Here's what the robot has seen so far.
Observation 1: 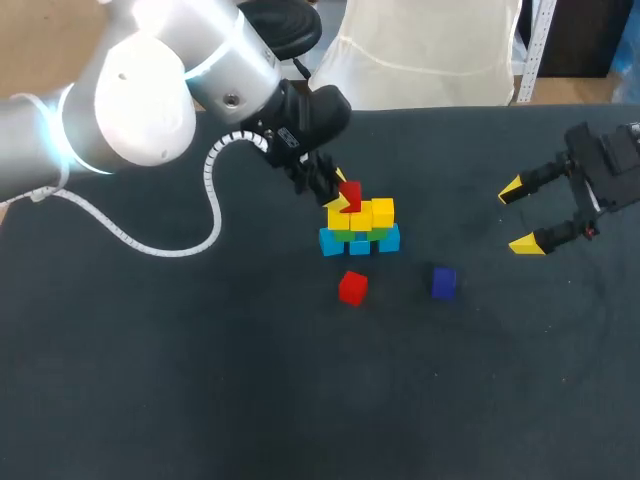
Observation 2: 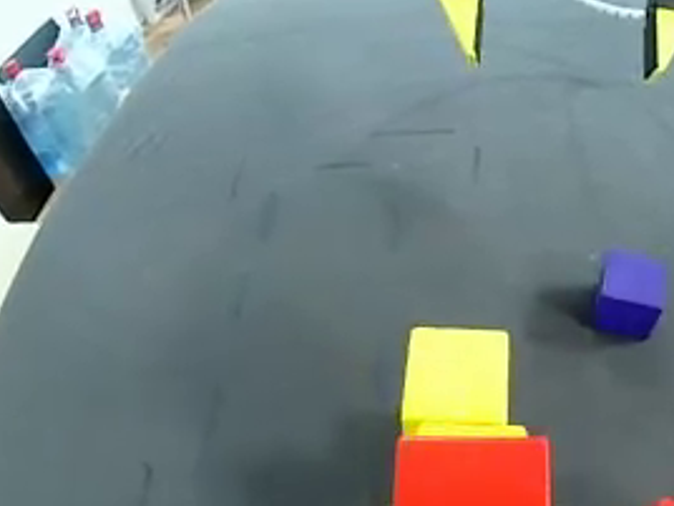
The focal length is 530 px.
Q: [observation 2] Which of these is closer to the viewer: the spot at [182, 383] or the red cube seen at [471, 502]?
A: The red cube seen at [471, 502]
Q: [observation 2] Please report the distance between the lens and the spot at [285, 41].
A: 49.9 centimetres
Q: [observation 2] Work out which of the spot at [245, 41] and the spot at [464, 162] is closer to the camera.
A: The spot at [464, 162]
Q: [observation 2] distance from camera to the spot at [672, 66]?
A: 37.7 centimetres
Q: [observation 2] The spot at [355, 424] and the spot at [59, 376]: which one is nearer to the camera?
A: The spot at [355, 424]
